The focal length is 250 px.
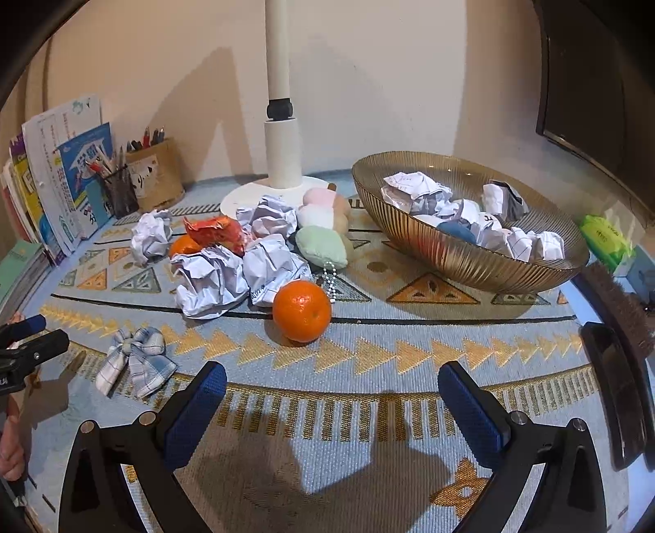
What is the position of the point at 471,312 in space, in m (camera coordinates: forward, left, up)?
(0.189, -0.120, -0.020)

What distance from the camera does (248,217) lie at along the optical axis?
241 mm

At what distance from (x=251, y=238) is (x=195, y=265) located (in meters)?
0.059

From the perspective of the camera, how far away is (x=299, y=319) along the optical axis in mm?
153

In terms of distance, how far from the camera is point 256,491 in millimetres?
98

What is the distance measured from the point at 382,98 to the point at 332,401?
0.399 meters

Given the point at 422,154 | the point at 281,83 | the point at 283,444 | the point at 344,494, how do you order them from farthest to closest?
1. the point at 422,154
2. the point at 281,83
3. the point at 283,444
4. the point at 344,494

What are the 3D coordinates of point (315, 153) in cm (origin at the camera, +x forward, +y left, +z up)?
(37.2, 2.3, 22.2)

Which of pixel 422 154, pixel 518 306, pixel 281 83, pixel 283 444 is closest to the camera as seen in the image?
pixel 283 444

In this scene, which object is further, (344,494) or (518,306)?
(518,306)

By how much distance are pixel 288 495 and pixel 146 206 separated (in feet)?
1.506

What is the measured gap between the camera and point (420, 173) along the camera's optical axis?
238 millimetres

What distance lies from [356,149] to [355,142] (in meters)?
0.012

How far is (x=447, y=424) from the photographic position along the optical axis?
0.407ft

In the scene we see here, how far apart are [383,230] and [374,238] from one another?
0.063m

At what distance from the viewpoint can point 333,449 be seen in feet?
0.388

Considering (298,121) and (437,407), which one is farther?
(298,121)

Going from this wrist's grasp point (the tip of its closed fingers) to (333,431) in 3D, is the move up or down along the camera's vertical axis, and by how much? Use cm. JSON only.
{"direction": "down", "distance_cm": 4.4}

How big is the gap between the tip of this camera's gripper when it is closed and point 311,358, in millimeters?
38

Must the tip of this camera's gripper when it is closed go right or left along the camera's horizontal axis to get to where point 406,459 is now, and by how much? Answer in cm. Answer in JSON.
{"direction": "right", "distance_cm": 4.1}

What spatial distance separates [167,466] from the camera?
1.88 inches

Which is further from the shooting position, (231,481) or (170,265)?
(170,265)

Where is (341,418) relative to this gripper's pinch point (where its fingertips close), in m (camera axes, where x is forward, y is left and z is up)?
(0.003, -0.005, -0.039)

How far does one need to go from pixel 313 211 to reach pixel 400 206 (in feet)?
0.291

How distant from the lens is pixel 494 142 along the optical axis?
314 mm

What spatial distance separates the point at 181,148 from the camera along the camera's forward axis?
1.175 ft

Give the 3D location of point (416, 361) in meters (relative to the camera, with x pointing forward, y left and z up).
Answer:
(0.159, -0.058, -0.049)
